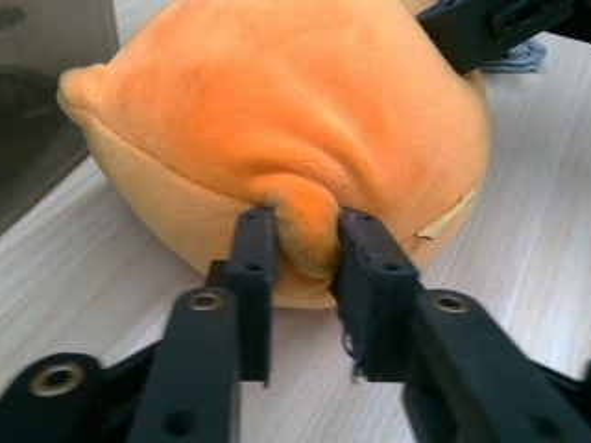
Operator: How far is pixel (301, 154) to pixel (540, 59) in centimetres?
Robot: 28.1 cm
Operator: is pixel (26, 133) behind pixel (301, 154) depth-wise
Robot: yep
Operator: camera to pixel (17, 76) distance pls
Measure in centimetres.
Robot: 24.5 cm
Operator: From the viewpoint of this shot, is pixel (540, 59) under 56 cm away?
Robot: yep
Operator: For my depth test, please say which of pixel (163, 91) and pixel (566, 292) is the farther object.
Robot: pixel (566, 292)
Operator: Does pixel (399, 257) sit beyond the 12 cm mark from the camera?
Robot: nope
Operator: Length of the straight line joining pixel (17, 76) and pixel (399, 257) in centimetres?
Robot: 27.8 cm
Operator: Please give distance of pixel (26, 133) from pixel (566, 292). Measure in centimetres.
Robot: 28.0 cm
